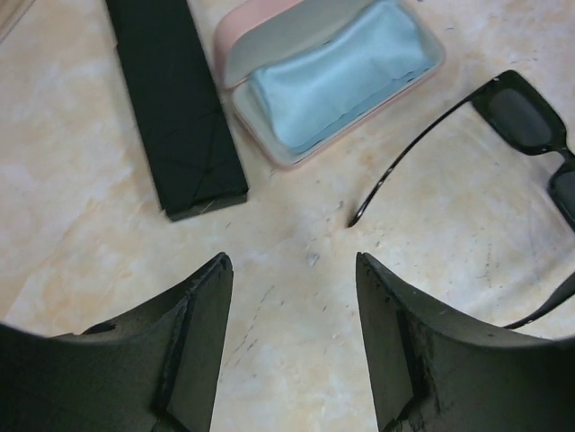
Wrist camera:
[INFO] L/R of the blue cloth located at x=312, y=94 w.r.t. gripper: right
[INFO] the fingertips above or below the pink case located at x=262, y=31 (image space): below
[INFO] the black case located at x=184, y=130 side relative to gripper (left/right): left
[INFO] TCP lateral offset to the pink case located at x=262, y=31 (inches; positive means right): -0.7
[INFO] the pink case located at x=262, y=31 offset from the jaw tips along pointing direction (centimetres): 11.3
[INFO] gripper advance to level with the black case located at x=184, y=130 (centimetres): 8.9
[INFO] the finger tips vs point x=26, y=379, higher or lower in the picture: higher
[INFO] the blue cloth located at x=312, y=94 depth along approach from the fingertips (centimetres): 15.2
